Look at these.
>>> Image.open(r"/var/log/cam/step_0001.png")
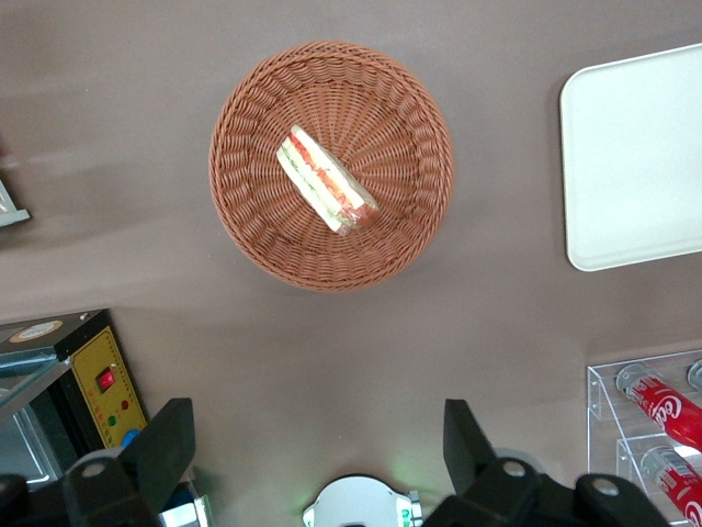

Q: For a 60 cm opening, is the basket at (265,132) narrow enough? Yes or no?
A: yes
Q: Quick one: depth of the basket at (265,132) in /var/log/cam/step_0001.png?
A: 53.1 cm
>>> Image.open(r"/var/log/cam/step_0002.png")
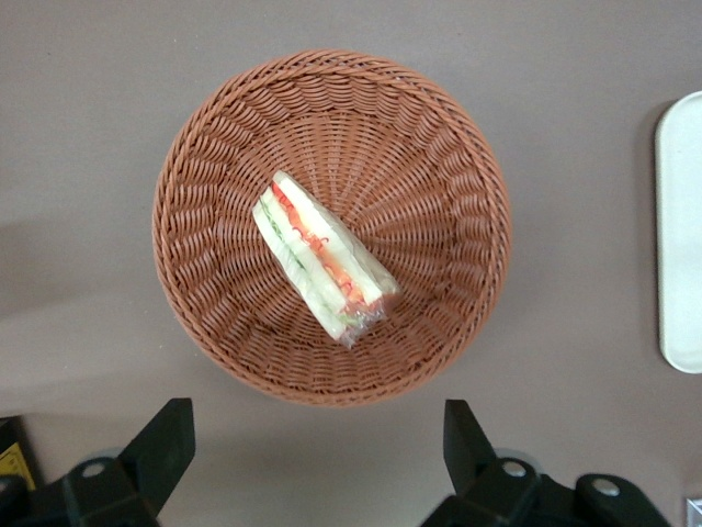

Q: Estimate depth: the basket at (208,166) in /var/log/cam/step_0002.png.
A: 35.5 cm
